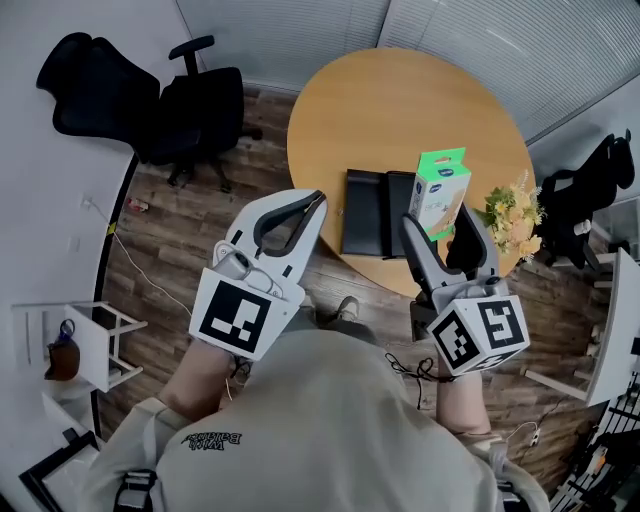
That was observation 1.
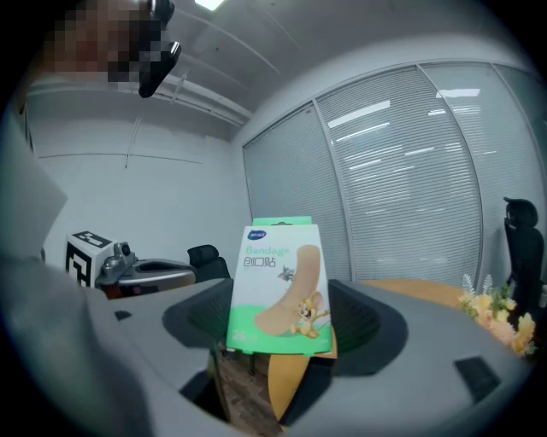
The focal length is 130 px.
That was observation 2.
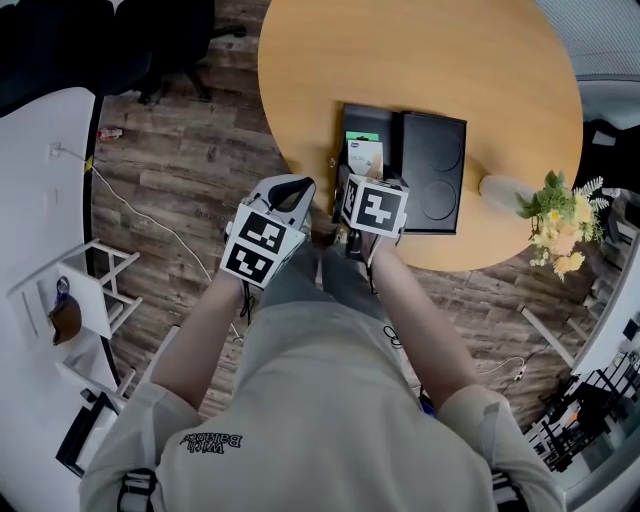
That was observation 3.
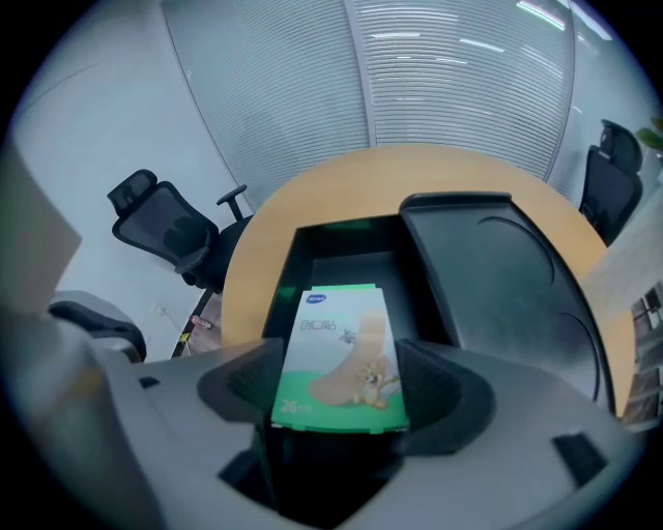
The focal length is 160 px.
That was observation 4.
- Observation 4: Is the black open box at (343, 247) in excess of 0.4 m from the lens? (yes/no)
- No
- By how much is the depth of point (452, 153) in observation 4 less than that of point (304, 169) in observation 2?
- 0.693 m
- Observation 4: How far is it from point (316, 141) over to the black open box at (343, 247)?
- 0.879 m
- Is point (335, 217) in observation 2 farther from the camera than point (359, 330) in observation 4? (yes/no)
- Yes
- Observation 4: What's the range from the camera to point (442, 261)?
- 0.099 m
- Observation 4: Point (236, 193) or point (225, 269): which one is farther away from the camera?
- Point (236, 193)
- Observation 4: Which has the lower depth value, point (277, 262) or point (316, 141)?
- Point (277, 262)
